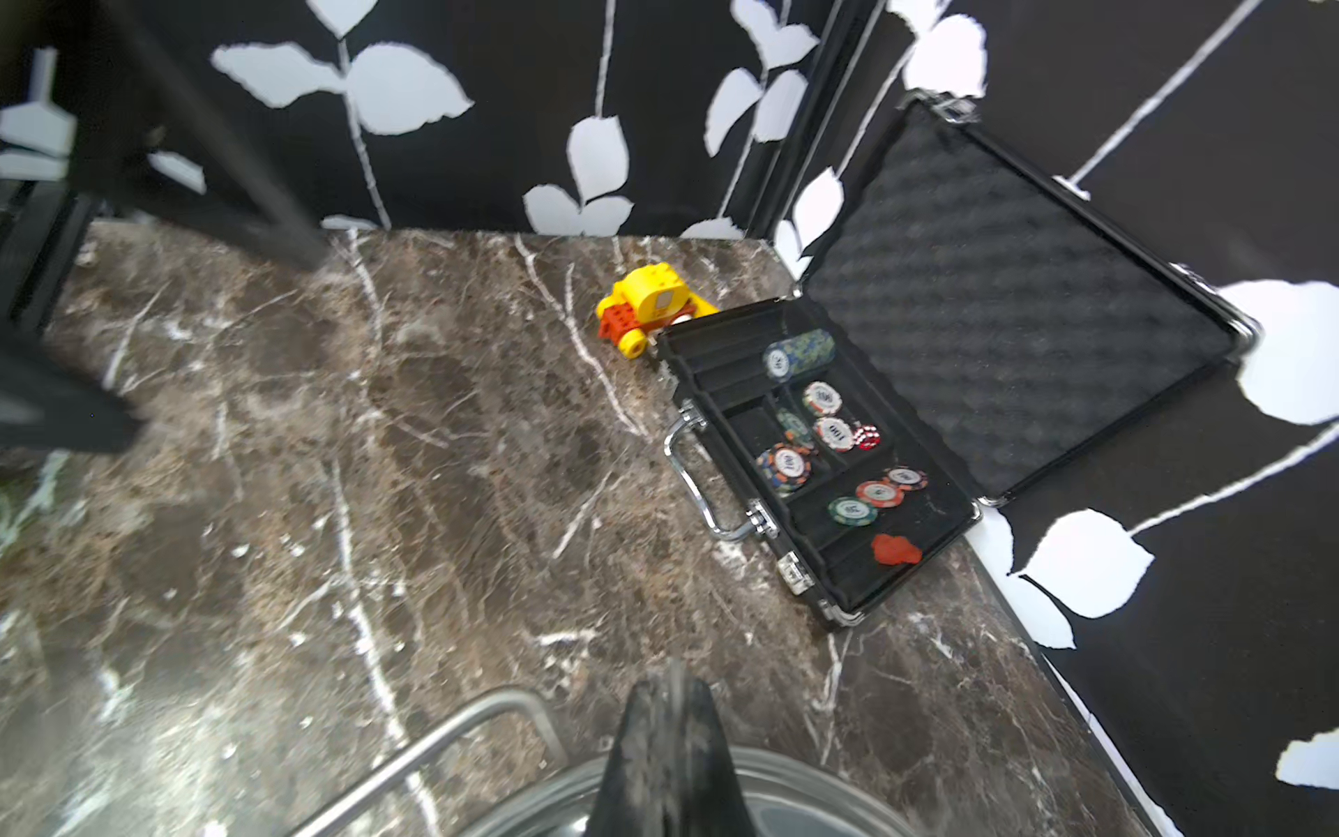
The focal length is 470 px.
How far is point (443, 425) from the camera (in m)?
0.383
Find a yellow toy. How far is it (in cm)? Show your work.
Pixel: (648, 300)
Opposite edges: (599, 333), (685, 285)
Size in the image = sqrt((685 - 599)^2 + (333 - 285)^2) = 98 px
Physical size ≈ 9.6 cm
Depth = focal length * physical size / size in the image = 470 * 9.6 / 98 = 46.0 cm
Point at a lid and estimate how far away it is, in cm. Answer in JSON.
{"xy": [1025, 326], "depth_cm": 38.4}
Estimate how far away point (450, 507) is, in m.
0.348
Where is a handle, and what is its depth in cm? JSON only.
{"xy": [504, 702], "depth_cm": 14.5}
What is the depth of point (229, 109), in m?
0.417
